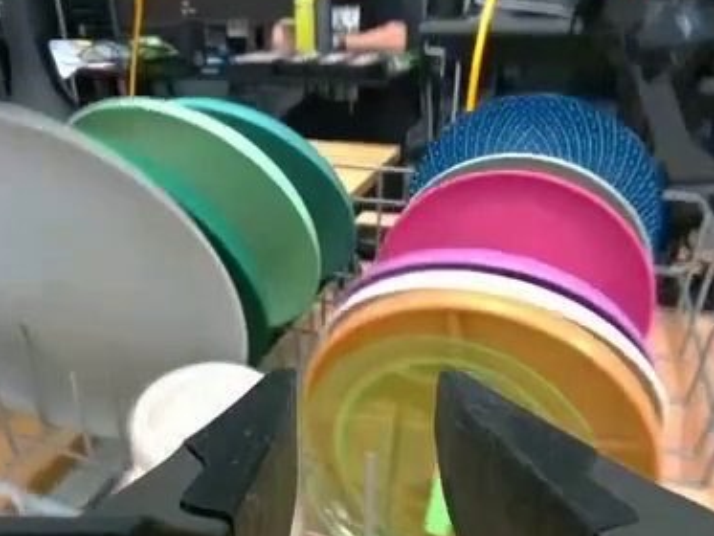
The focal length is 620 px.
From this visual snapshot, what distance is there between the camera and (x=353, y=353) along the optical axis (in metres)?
0.34

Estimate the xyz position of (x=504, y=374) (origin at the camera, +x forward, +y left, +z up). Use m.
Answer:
(0.311, -0.071, -0.052)

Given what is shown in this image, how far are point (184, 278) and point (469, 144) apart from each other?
0.30 meters

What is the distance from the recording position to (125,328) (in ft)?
1.28

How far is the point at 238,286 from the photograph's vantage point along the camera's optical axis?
39.1 cm

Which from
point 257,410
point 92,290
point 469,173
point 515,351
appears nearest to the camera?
point 257,410

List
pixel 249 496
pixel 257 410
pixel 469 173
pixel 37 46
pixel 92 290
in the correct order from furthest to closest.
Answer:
1. pixel 37 46
2. pixel 469 173
3. pixel 92 290
4. pixel 257 410
5. pixel 249 496

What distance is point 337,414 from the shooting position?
1.176 ft

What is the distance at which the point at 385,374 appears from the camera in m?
0.34

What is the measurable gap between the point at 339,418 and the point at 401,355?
0.06m

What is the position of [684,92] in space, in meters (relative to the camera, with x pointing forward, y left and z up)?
(0.744, -0.366, 0.196)

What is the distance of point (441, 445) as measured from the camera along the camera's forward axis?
99 millimetres

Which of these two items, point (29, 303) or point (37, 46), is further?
point (37, 46)

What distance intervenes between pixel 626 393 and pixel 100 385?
0.34 m

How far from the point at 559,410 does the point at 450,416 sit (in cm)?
23.3

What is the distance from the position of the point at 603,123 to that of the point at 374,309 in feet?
1.06

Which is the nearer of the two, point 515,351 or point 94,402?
point 515,351

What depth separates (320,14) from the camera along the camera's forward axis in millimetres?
2214

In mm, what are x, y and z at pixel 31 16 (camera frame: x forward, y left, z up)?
(1802, 984, 763)

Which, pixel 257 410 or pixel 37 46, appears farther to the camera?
pixel 37 46

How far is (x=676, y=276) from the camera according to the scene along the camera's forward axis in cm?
70.8

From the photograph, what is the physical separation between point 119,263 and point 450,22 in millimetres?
834

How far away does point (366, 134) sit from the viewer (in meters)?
2.55
